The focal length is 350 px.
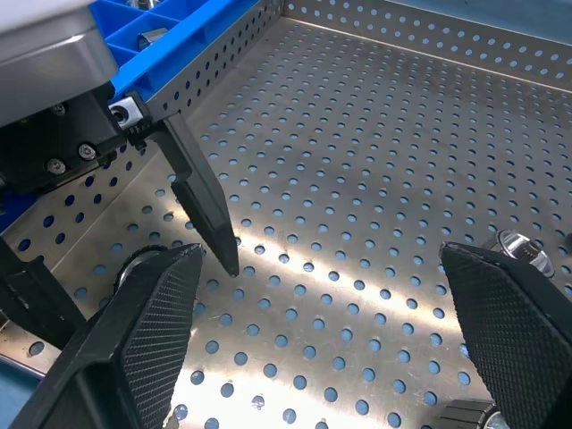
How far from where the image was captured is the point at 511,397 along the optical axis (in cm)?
7.1

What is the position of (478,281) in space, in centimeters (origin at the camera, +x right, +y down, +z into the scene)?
(4.7, 1.6, 8.4)

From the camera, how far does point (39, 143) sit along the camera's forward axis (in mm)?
113

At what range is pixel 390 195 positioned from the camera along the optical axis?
27.2 centimetres

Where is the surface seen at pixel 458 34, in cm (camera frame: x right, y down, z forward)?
(19.9, -20.3, 39.1)

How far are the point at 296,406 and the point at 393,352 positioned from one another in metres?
0.063

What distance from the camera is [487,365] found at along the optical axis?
0.258 feet

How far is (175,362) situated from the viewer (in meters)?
0.079

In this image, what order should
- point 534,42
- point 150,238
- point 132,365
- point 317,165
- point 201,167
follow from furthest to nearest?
point 534,42 → point 317,165 → point 150,238 → point 201,167 → point 132,365

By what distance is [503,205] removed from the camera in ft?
0.914

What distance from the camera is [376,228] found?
0.825 ft

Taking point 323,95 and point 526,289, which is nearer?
point 526,289

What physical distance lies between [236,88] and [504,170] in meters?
0.252

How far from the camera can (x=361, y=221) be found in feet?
0.831

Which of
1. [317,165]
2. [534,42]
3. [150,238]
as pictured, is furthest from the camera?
[534,42]

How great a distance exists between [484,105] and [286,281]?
299mm

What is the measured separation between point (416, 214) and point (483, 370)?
19.4 cm

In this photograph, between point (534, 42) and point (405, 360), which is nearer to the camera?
point (405, 360)

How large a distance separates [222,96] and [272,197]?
125 millimetres

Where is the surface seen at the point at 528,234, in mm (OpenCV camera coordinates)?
(185, 15, 261)

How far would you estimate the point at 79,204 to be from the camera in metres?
0.209

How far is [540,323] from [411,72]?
38.3 centimetres
